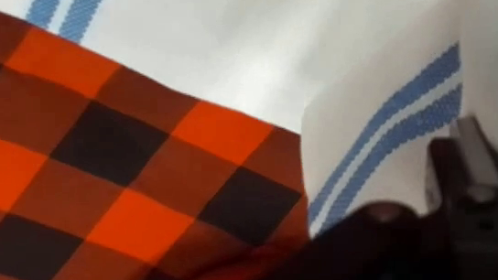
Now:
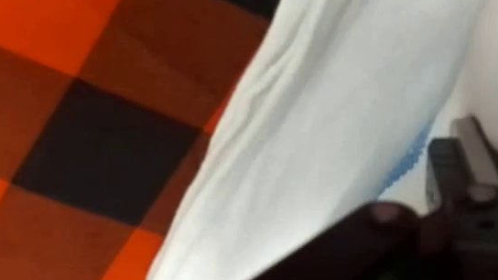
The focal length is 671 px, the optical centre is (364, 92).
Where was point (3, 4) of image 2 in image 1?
out of view
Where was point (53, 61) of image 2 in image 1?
out of view
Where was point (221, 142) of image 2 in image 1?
out of view
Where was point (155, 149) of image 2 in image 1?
out of view
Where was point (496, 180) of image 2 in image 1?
on the gripper
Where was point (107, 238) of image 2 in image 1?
out of view
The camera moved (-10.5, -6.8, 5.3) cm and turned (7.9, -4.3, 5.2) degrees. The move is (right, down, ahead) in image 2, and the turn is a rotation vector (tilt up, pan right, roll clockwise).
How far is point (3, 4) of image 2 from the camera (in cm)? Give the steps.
Same point in image 1: out of view, so can't triangulate
Estimated depth ≈ 18.5 cm
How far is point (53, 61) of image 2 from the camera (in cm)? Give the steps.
Same point in image 1: out of view, so can't triangulate
Estimated depth ≈ 19.3 cm
